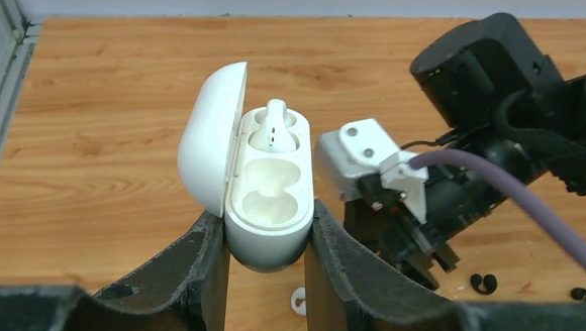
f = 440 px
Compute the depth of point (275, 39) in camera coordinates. 70.5 cm
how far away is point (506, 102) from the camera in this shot 27.8 cm
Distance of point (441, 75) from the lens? 28.4 cm
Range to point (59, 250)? 45.4 cm
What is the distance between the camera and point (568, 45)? 79.0 cm
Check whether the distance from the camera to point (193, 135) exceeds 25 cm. no
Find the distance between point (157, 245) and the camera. 9.8 cm
